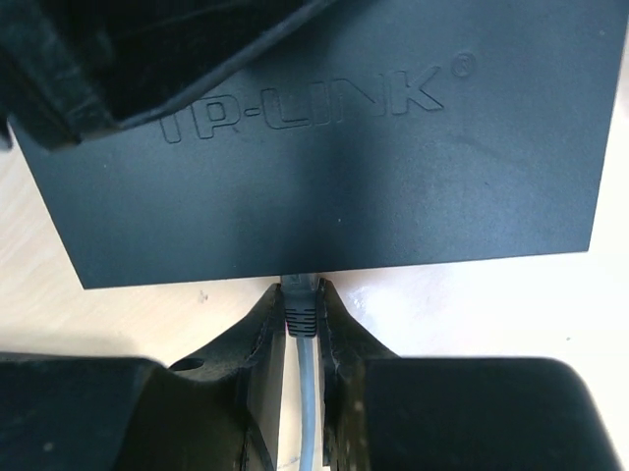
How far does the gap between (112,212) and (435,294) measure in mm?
114

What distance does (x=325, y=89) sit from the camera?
0.305 feet

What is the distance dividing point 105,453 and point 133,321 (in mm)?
153

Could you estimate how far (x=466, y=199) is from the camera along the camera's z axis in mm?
101

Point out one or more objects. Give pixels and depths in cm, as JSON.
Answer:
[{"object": "grey plug", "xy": [301, 312], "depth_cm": 13.6}]

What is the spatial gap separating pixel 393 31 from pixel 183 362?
0.273 feet

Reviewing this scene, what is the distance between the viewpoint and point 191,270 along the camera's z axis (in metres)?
0.12

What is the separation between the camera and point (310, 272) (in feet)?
0.38

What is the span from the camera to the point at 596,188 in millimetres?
102

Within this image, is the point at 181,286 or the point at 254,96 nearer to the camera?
the point at 254,96

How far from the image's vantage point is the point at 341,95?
0.09m

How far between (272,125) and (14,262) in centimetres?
13.7

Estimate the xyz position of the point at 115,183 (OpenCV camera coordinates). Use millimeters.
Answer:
(-55, -15, 105)

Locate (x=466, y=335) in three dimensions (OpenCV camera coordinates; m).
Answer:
(0.060, 0.039, 0.155)

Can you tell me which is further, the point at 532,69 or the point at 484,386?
the point at 532,69

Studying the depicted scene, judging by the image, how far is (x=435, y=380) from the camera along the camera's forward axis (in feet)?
0.11

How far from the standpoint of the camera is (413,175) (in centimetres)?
9.8

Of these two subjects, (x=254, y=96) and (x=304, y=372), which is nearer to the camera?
(x=254, y=96)
